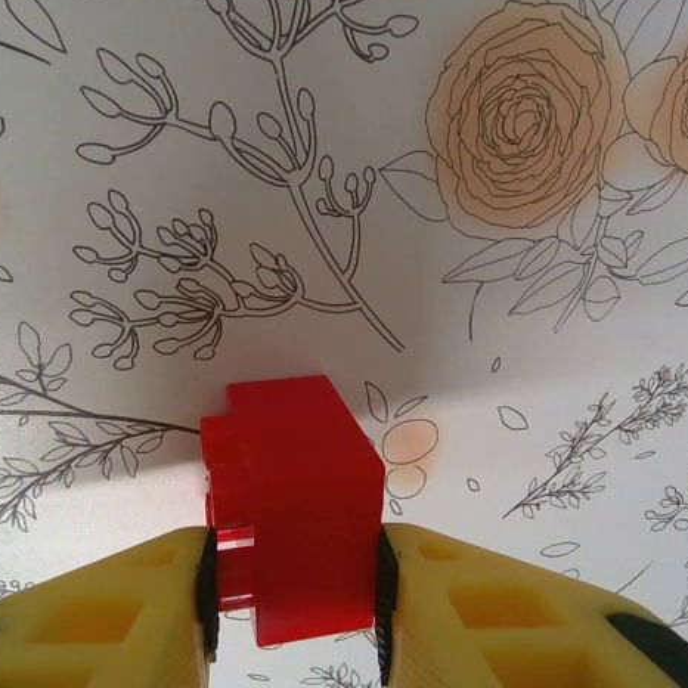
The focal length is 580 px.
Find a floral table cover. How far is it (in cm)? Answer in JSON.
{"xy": [521, 275], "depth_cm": 11.4}
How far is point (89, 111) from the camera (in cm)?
8.5
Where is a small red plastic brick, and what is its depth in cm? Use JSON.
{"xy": [293, 489], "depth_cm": 7.8}
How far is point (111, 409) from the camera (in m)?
0.103
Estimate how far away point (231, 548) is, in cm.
8.6
